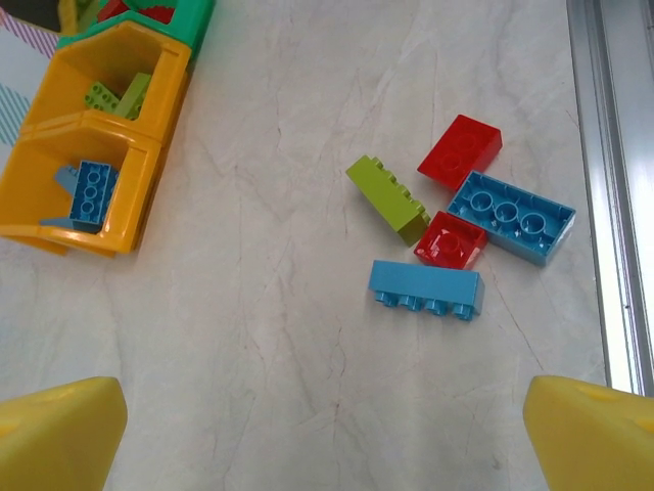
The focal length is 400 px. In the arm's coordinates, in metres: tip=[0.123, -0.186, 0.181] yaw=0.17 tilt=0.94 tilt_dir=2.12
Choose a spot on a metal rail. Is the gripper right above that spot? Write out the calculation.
Metal rail: at (613, 205)
Spot straight below the gripper: (454, 405)
Offset right in the picture ≈ 0.104 m
Offset up in the picture ≈ 0.107 m
Picture right, in the arm's axes = (cos(yaw), sin(yaw)) = (cos(0.17), sin(0.17)) = (0.986, 0.169)
Picture up, in the arm's axes = (-sin(yaw), cos(yaw)) = (-0.169, 0.986)
Move = offset right × picture right + offset up × picture up = 0.104 × (0.986, 0.169) + 0.107 × (-0.169, 0.986) = (0.084, 0.123) m
Target = tip + move = (0.123, -0.186) + (0.084, 0.123) = (0.207, -0.063) m
Distance to move = √(0.084² + 0.123²) = 0.149 m
Lined up (within 0.02 m)? 0.149 ≥ 0.02, so no
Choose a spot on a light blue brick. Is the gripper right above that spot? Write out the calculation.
Light blue brick: at (426, 289)
Spot straight below the gripper: (454, 405)
Offset right in the picture ≈ -0.003 m
Offset up in the picture ≈ 0.063 m
Picture right, in the arm's axes = (cos(yaw), sin(yaw)) = (cos(0.17), sin(0.17)) = (0.986, 0.169)
Picture up, in the arm's axes = (-sin(yaw), cos(yaw)) = (-0.169, 0.986)
Move = offset right × picture right + offset up × picture up = -0.003 × (0.986, 0.169) + 0.063 × (-0.169, 0.986) = (-0.014, 0.062) m
Target = tip + move = (0.123, -0.186) + (-0.014, 0.062) = (0.109, -0.124) m
Distance to move = √((-0.014)² + 0.062²) = 0.064 m
Lined up (within 0.02 m)? 0.064 ≥ 0.02, so no
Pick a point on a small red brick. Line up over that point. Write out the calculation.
Small red brick: at (450, 240)
Spot straight below the gripper: (454, 405)
Offset right in the picture ≈ 0.012 m
Offset up in the picture ≈ 0.094 m
Picture right, in the arm's axes = (cos(yaw), sin(yaw)) = (cos(0.17), sin(0.17)) = (0.986, 0.169)
Picture up, in the arm's axes = (-sin(yaw), cos(yaw)) = (-0.169, 0.986)
Move = offset right × picture right + offset up × picture up = 0.012 × (0.986, 0.169) + 0.094 × (-0.169, 0.986) = (-0.004, 0.095) m
Target = tip + move = (0.123, -0.186) + (-0.004, 0.095) = (0.119, -0.091) m
Distance to move = √((-0.004)² + 0.095²) = 0.095 m
Already lined up (within 0.02 m)? 0.095 ≥ 0.02, so no
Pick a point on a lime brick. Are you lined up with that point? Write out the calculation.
Lime brick: at (387, 199)
Spot straight below the gripper: (454, 405)
Offset right in the picture ≈ -0.022 m
Offset up in the picture ≈ 0.127 m
Picture right, in the arm's axes = (cos(yaw), sin(yaw)) = (cos(0.17), sin(0.17)) = (0.986, 0.169)
Picture up, in the arm's axes = (-sin(yaw), cos(yaw)) = (-0.169, 0.986)
Move = offset right × picture right + offset up × picture up = -0.022 × (0.986, 0.169) + 0.127 × (-0.169, 0.986) = (-0.043, 0.122) m
Target = tip + move = (0.123, -0.186) + (-0.043, 0.122) = (0.080, -0.064) m
Distance to move = √((-0.043)² + 0.122²) = 0.129 m
Lined up (within 0.02 m)? 0.129 ≥ 0.02, so no
